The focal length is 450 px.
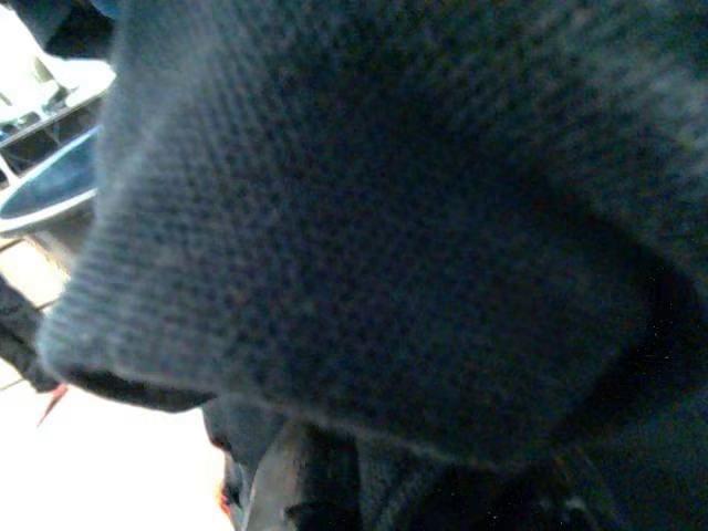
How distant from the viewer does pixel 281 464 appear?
0.060 m

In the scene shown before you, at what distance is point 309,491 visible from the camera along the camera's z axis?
0.186 ft

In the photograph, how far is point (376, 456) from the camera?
6.0cm
